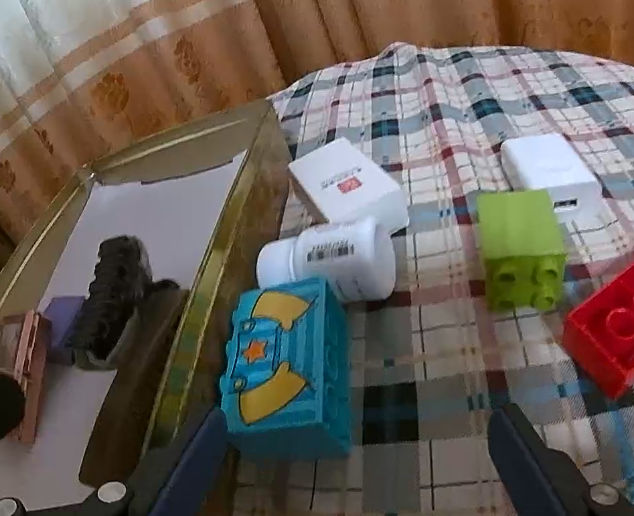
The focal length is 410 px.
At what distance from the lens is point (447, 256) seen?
186 mm

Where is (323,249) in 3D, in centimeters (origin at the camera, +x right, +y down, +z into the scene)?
(0.3, -0.3, 16.7)

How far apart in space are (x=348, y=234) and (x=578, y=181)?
111 mm

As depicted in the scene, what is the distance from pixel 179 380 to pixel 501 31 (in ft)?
2.00

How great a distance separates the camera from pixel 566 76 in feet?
0.87

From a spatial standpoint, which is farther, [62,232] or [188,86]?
[188,86]

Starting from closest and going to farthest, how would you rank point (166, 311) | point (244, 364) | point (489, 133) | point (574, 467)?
point (574, 467) → point (244, 364) → point (166, 311) → point (489, 133)

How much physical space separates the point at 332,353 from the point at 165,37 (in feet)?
1.92

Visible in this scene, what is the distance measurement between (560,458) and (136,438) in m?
0.14

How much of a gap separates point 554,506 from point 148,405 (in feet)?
0.48

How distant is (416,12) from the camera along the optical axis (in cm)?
48.1

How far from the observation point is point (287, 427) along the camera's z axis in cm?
12.0

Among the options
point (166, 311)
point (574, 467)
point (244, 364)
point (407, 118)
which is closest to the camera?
point (574, 467)

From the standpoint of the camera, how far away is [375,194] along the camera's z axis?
0.645 ft

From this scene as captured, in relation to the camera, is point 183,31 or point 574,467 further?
point 183,31

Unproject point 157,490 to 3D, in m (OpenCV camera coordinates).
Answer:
(-0.035, 0.047, 0.071)

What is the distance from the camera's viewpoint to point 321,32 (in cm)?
53.3

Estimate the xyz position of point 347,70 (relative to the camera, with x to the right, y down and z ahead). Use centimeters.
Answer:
(2.7, -19.5, 39.5)

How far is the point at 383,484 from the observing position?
0.12 metres

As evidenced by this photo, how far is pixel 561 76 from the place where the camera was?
0.879ft

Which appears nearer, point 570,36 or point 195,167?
point 195,167

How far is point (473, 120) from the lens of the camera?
0.26 metres

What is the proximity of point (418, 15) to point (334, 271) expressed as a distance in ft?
1.59
